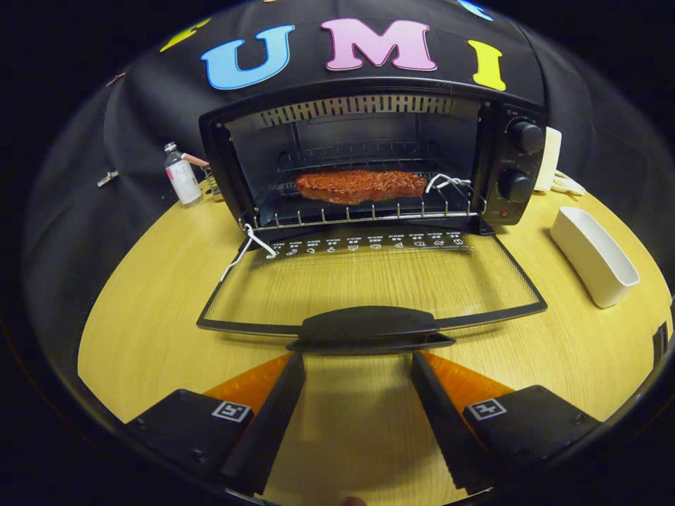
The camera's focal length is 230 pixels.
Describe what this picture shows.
A two-fingered gripper faces an open black toaster oven with a reddish-brown piece of food on its rack, set on a light wooden table against a dark cloth backdrop.

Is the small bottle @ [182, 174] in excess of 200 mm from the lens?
yes

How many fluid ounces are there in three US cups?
Three US cups equal 24 US fluid ounces.

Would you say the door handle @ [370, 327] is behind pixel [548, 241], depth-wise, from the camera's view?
no

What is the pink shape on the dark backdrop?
The letter M

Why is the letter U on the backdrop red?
The letter U is not red; it is light blue.

